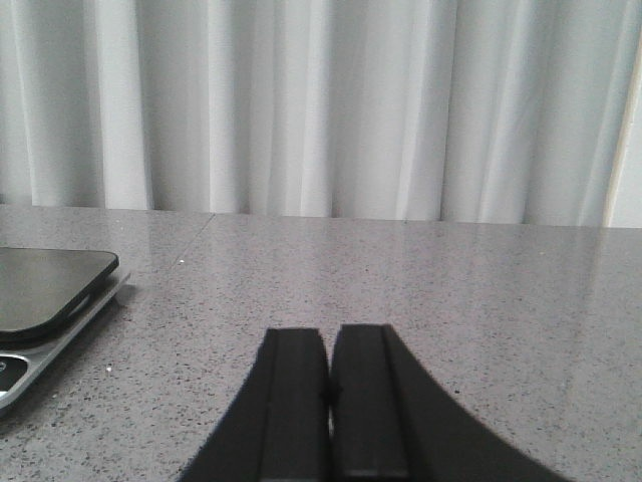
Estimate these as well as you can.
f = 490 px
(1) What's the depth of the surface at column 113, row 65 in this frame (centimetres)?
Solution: 66.9 cm
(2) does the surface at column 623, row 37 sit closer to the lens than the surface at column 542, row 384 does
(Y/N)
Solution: N
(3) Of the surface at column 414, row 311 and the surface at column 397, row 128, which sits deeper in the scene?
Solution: the surface at column 397, row 128
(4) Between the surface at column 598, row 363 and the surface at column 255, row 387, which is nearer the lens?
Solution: the surface at column 255, row 387
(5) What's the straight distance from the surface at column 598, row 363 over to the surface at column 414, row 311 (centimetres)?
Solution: 14.1 cm
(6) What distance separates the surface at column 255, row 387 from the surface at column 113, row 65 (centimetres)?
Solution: 68.8 cm
